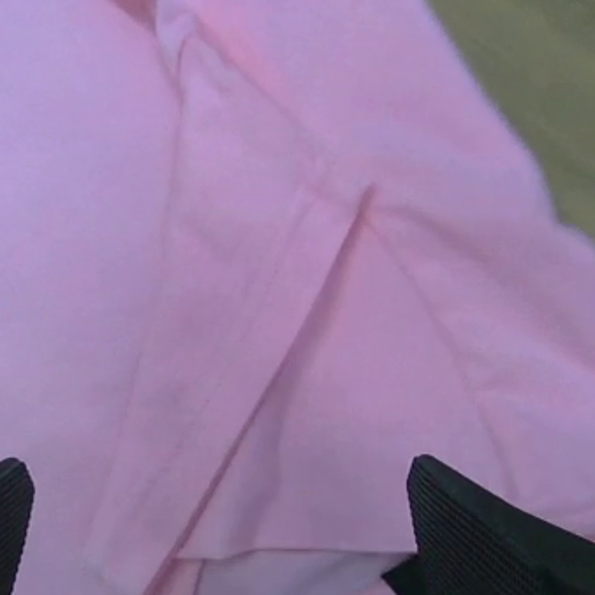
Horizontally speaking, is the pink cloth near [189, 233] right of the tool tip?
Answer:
nope
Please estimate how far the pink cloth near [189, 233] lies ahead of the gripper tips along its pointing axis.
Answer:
12.1 cm or so.
